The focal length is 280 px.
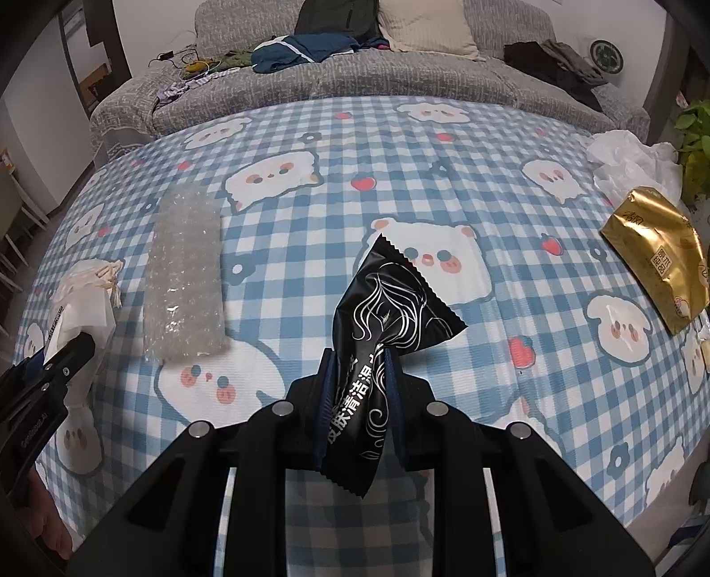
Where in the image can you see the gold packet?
[658,257]

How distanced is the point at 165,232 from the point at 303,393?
0.16 meters

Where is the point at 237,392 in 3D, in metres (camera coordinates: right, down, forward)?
(-0.074, 0.064, 0.151)

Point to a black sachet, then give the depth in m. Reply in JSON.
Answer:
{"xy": [391, 320], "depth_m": 0.123}

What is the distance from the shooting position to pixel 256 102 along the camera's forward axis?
2.194ft

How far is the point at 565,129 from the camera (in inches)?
13.80

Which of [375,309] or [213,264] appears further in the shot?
[213,264]

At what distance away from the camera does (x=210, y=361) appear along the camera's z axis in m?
0.16

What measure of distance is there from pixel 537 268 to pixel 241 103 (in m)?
0.89

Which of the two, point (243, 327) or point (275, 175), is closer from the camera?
point (243, 327)

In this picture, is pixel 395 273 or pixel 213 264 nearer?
pixel 395 273

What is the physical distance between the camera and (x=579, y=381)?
14.0cm

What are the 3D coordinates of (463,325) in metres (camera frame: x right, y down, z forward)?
(0.055, 0.019, 0.132)

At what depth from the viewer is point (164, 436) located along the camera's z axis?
13.3 centimetres

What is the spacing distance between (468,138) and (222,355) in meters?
0.35

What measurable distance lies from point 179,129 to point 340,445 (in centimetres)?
103.5

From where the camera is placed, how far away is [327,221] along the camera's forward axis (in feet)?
0.71

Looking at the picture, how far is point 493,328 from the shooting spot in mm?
166

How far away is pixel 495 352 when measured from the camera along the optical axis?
158 mm
